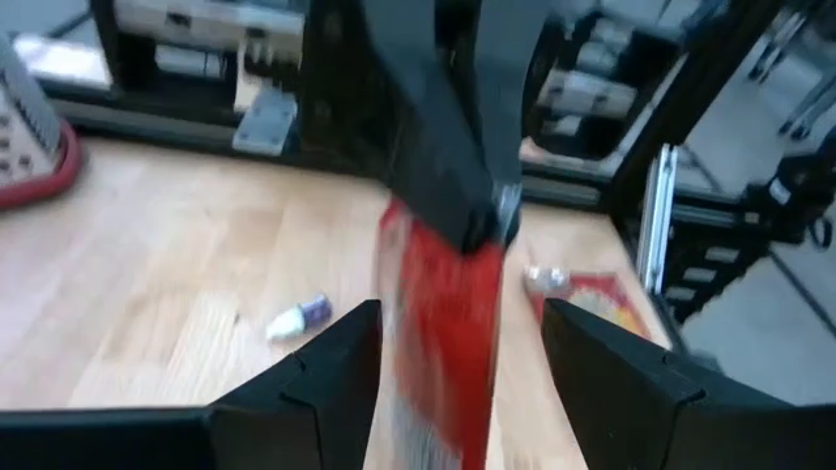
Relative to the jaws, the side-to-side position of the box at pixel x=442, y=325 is 0.2 in left.
